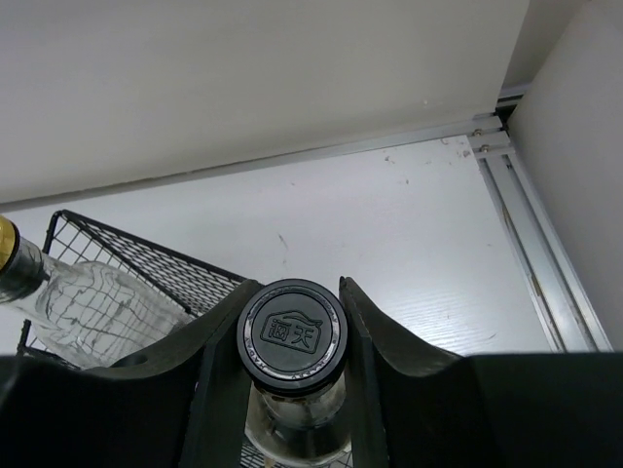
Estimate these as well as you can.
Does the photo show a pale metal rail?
yes
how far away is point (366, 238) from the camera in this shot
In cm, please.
46.2
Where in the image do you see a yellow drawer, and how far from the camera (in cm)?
not visible
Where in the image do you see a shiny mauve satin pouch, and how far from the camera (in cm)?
not visible
